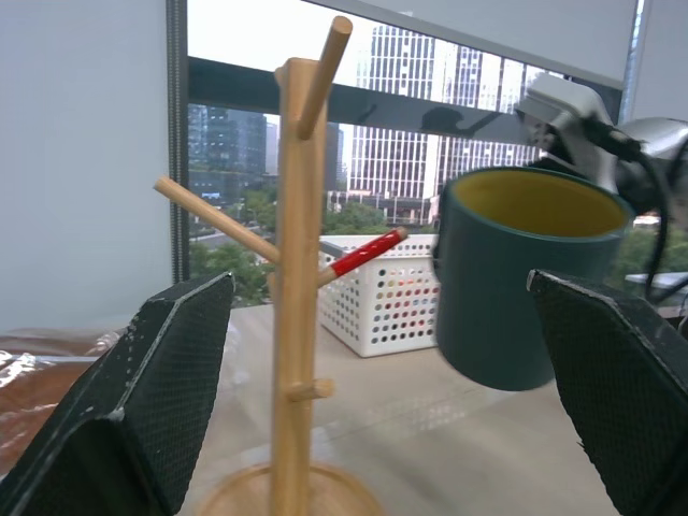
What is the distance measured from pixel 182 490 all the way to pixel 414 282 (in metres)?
0.485

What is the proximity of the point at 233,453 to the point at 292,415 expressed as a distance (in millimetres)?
130

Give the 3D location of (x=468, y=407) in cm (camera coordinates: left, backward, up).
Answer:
(-12.4, -42.0, -14.7)

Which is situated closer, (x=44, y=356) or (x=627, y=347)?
(x=627, y=347)

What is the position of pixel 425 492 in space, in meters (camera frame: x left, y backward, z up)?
(-0.058, -0.301, -0.167)

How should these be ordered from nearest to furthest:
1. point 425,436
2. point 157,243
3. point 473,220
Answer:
1. point 473,220
2. point 425,436
3. point 157,243

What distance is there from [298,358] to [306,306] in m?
0.030

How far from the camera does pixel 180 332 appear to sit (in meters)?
0.072

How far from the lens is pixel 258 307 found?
0.690 m

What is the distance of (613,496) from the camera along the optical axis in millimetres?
65

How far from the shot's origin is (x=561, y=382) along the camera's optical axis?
3.34 inches

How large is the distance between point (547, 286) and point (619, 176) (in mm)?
227

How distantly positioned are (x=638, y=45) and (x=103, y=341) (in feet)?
4.535

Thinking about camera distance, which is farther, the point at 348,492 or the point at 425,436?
the point at 425,436

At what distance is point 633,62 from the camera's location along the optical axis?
3.634 feet

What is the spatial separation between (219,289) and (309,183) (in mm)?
131

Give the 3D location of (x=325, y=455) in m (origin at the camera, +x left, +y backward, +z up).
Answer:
(0.015, -0.342, -0.159)

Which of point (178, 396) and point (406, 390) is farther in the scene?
point (406, 390)

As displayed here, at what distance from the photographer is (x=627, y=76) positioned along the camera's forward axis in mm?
1122

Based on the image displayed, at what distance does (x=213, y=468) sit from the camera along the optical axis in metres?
0.312

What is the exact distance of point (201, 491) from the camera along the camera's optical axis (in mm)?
284

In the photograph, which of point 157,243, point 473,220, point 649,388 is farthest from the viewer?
point 157,243

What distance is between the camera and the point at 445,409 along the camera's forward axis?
0.416 meters
